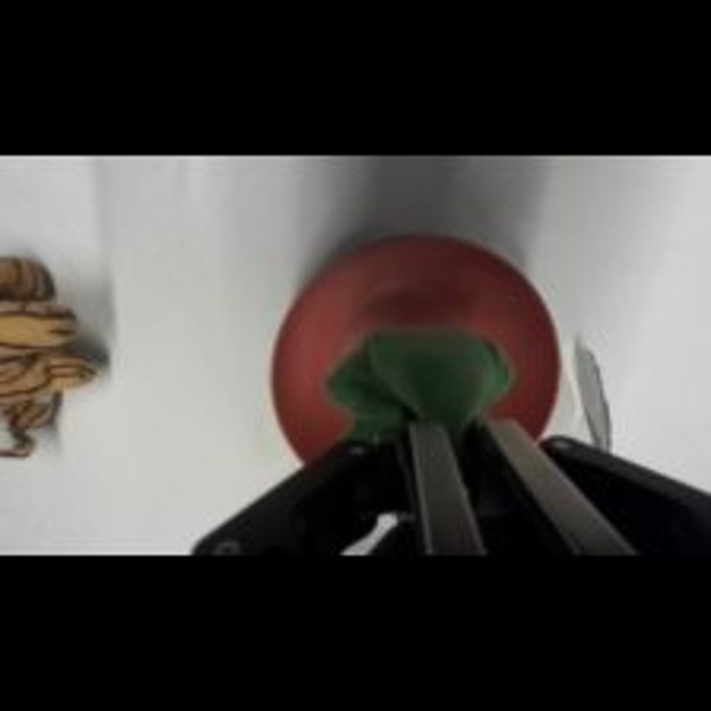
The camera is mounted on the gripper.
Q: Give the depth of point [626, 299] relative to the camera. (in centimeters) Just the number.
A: 28.3
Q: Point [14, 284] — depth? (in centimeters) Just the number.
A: 24.7
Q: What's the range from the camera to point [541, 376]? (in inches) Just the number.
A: 9.7
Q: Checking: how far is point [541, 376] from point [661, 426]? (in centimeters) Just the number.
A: 15.1
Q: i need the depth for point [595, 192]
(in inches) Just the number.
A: 10.3
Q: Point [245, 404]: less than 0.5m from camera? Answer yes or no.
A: Yes.
